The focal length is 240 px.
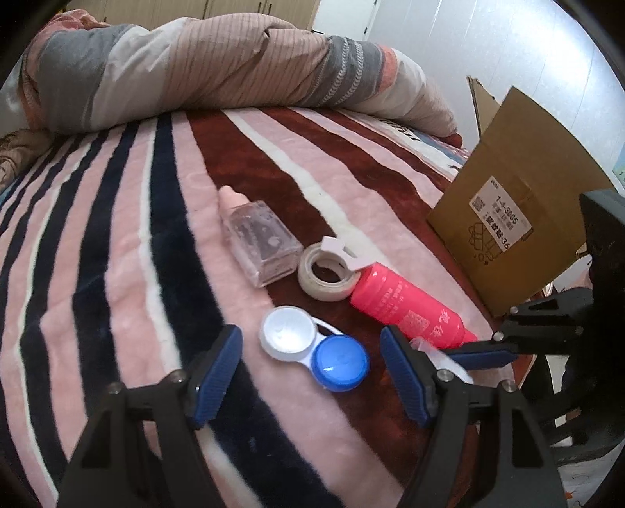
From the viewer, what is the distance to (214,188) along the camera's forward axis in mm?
202

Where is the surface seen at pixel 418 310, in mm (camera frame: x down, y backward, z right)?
(27, -129, 63)

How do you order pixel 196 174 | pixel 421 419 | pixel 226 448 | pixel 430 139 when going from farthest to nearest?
pixel 430 139 > pixel 196 174 > pixel 226 448 > pixel 421 419

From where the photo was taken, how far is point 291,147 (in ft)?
0.955

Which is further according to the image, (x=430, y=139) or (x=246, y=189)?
(x=430, y=139)

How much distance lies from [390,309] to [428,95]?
69.8 cm

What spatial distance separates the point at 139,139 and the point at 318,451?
452mm

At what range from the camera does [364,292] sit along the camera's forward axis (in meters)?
0.132

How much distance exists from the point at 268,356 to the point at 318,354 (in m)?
0.028

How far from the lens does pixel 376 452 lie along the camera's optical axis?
9.7 centimetres

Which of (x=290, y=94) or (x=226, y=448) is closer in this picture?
(x=226, y=448)

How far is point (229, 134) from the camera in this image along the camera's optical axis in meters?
0.304

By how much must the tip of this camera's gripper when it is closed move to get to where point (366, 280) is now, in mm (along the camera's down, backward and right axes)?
(-26, -5, 32)

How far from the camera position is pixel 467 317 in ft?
0.549

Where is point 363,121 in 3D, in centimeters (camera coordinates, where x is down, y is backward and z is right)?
(-34.4, -49.4, 12.5)

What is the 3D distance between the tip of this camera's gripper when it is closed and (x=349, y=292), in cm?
3.6

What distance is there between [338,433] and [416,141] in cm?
63.1

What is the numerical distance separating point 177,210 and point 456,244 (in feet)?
0.866

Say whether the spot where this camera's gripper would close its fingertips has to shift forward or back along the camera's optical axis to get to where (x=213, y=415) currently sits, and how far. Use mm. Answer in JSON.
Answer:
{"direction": "back", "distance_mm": 61}

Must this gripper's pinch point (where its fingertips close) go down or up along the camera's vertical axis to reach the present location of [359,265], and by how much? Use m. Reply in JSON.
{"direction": "up", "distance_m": 0.034}

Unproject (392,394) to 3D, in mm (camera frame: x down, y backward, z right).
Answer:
(77, -121, 48)

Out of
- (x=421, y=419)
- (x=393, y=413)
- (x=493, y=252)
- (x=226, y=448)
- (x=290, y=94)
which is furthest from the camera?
(x=290, y=94)

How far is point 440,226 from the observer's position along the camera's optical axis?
226 mm

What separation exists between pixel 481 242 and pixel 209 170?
28.3 centimetres

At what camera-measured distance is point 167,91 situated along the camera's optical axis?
281 millimetres

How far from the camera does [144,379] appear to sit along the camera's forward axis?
3.69 inches
